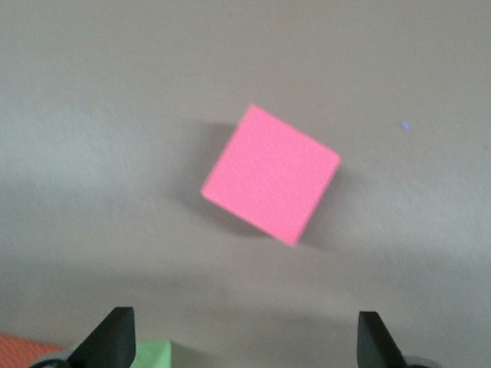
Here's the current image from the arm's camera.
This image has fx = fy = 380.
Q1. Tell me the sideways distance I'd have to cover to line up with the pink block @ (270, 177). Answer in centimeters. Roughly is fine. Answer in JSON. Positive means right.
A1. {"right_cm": 1}

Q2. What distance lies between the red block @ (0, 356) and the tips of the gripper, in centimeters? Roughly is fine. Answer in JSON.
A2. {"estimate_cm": 17}

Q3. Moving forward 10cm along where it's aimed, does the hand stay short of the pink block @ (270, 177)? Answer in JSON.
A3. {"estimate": false}

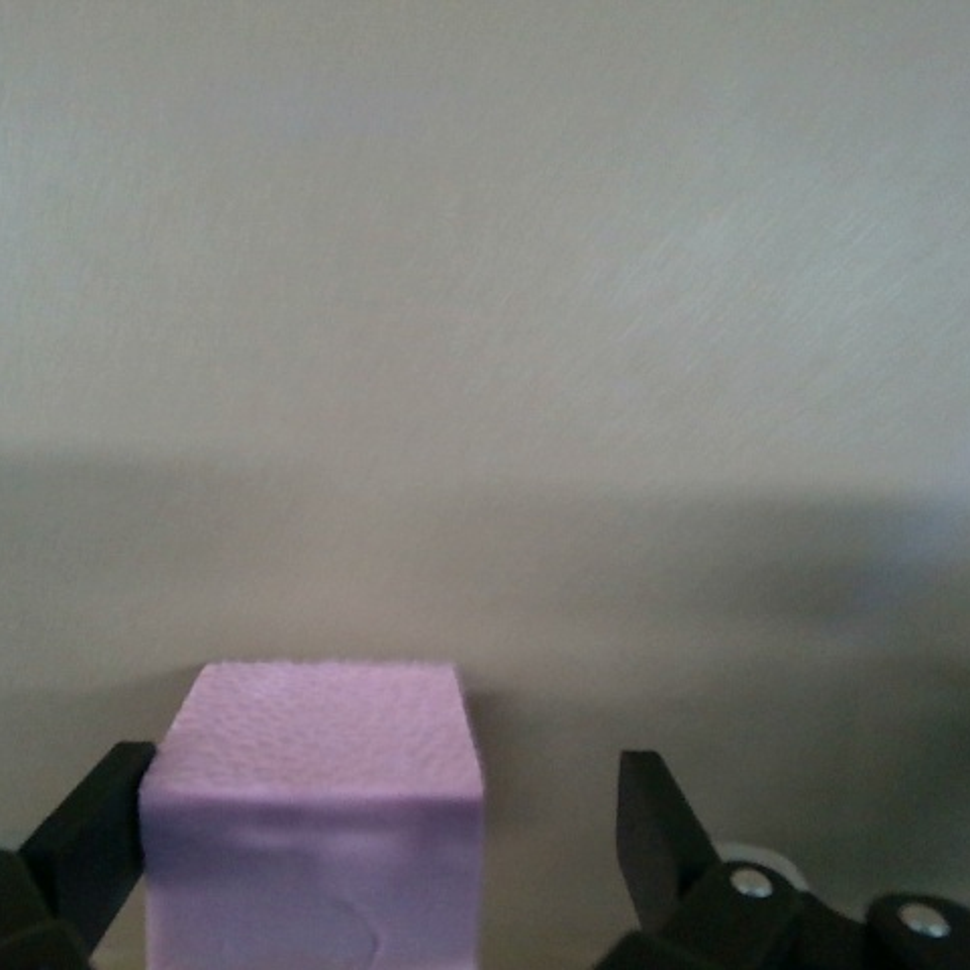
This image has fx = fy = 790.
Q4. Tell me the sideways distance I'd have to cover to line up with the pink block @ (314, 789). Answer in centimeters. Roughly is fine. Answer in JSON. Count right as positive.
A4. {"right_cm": -1}

